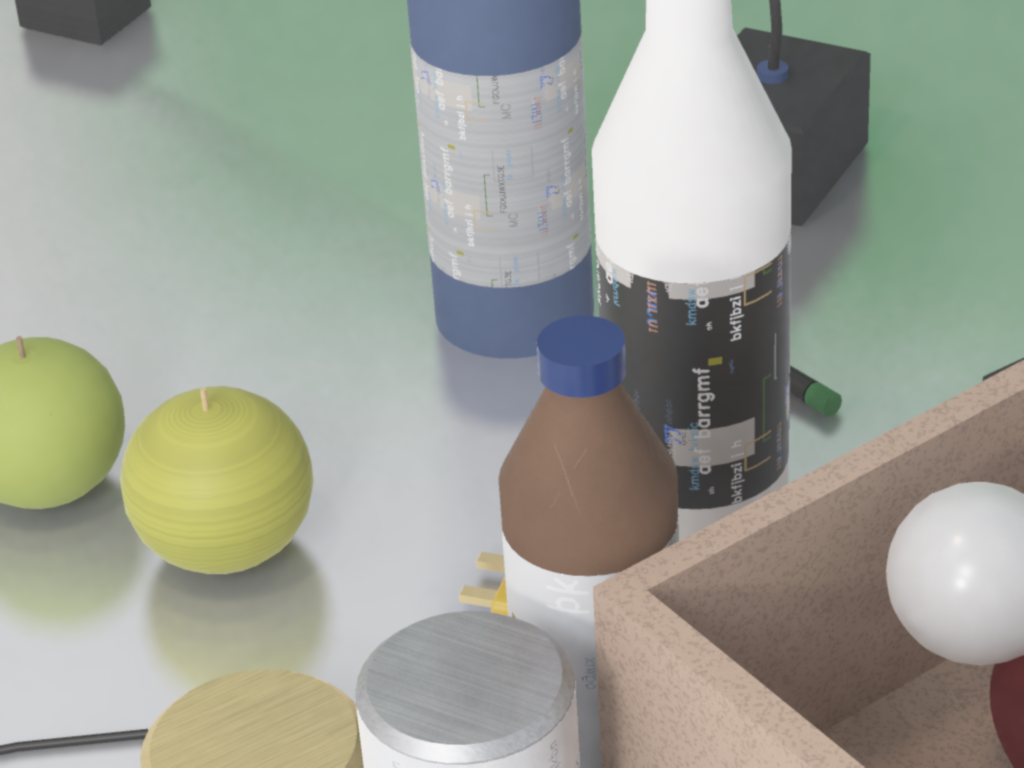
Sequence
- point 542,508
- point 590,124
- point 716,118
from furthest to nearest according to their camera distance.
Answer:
point 590,124, point 716,118, point 542,508

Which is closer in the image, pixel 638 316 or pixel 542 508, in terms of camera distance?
pixel 542 508

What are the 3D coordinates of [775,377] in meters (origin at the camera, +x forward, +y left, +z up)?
(1.021, -0.104, 0.003)

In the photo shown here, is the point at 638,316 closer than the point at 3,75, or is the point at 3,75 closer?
the point at 638,316

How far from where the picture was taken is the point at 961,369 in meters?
1.18

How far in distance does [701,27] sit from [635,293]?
0.361ft

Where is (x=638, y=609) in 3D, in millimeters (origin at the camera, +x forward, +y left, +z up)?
(873, -43, -76)

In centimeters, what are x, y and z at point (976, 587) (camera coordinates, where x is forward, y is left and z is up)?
(87.8, -15.8, -6.9)

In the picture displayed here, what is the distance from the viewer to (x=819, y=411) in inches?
45.28

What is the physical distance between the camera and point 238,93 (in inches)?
55.80

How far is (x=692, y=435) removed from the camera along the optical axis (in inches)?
40.11

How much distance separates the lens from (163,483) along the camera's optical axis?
3.425 ft

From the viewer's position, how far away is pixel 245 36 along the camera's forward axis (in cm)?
147.0

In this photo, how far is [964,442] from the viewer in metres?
0.95

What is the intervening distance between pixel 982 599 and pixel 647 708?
4.72 inches

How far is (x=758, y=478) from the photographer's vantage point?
1.04 metres

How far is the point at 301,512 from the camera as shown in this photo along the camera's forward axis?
1.07 meters

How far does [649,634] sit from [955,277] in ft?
1.41

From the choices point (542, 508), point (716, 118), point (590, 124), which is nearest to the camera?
point (542, 508)

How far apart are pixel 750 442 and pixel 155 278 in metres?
0.37

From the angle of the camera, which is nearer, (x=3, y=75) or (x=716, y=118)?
(x=716, y=118)

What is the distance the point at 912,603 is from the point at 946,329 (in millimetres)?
331

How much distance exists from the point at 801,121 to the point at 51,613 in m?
0.44
